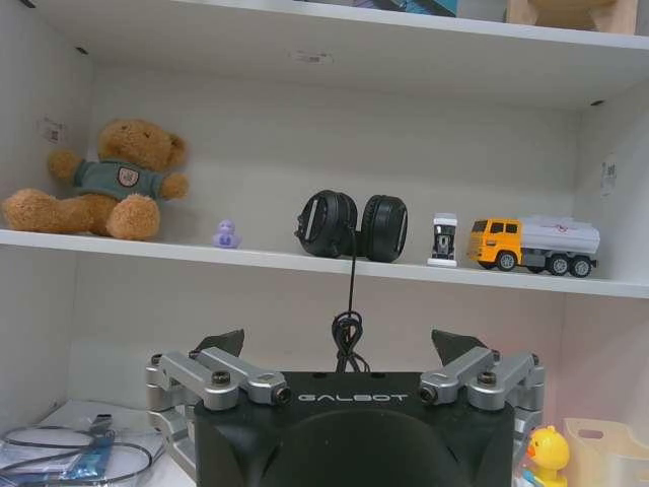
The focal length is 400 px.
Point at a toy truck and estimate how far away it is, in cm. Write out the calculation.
Position in the image: (558, 246)
Edges: (471, 238), (596, 250)
Apparent size = sqrt((596 - 471)^2 + (250 - 238)^2) = 126 px
Physical size ≈ 19.9 cm
Depth = focal length * physical size / apparent size = 400 * 19.9 / 126 = 63.2 cm
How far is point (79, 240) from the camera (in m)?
0.519
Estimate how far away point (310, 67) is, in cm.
68.8
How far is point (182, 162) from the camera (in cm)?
74.8
